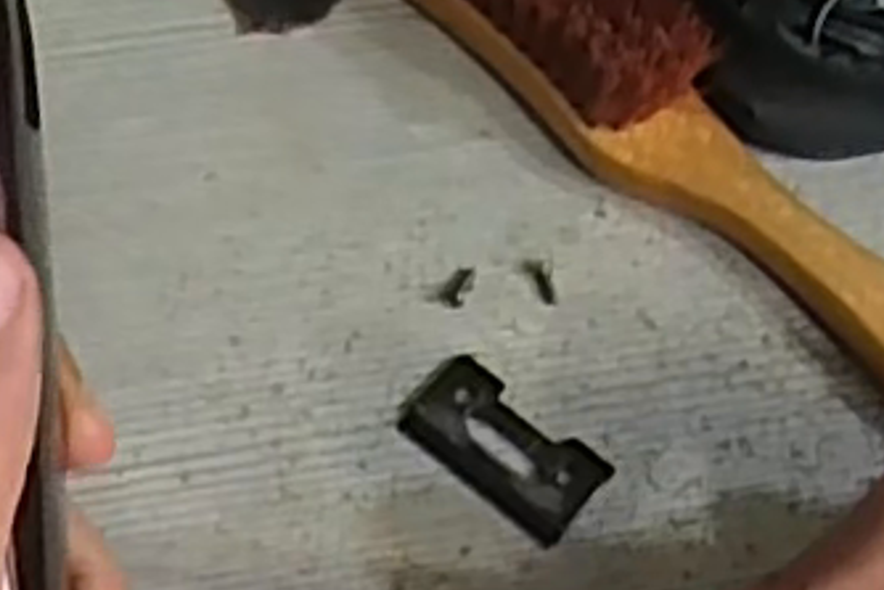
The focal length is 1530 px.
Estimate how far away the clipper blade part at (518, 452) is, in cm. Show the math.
Opposite edges: (421, 380), (582, 509)
True size ≈ 4.2 cm
Size in pixels = √((582 − 421)² + (509 − 380)²) = 206 px
Depth = focal length × true size ÷ size in pixels = 1530 × 4.2 ÷ 206 = 31.2 cm
